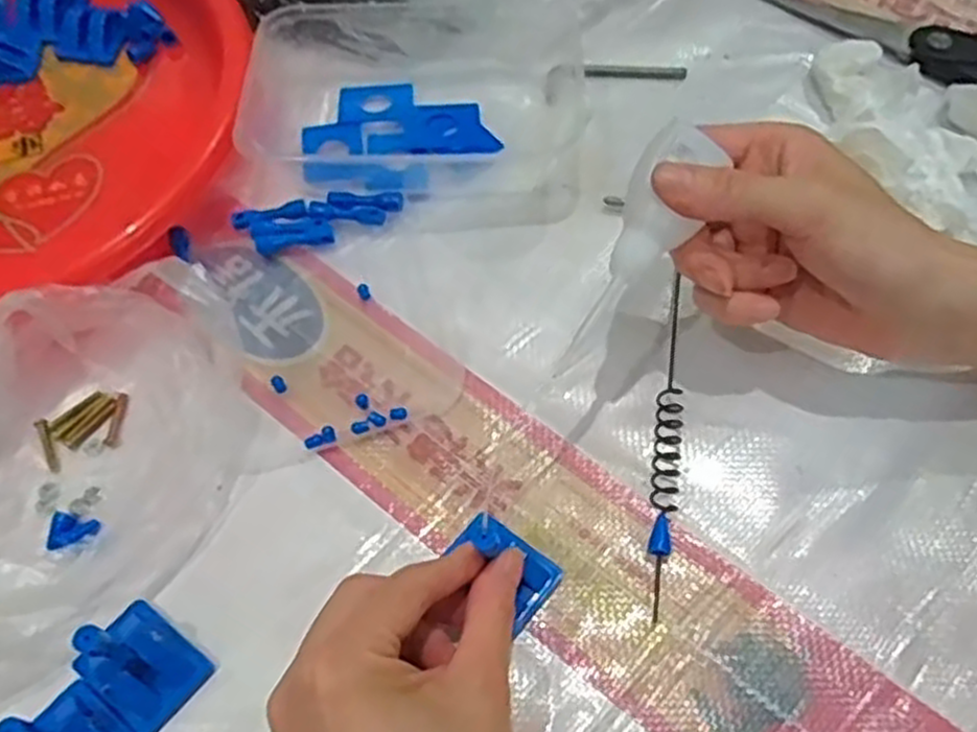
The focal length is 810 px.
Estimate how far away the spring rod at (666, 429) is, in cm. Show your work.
Edge pixels: (675, 273), (657, 624)
Physical size ≈ 15.6 cm
Size in the image = √((675 - 657)² + (624 - 273)²) = 351 px
Distance = focal length · physical size / size in the image = 810 · 15.6 / 351 = 36.0 cm
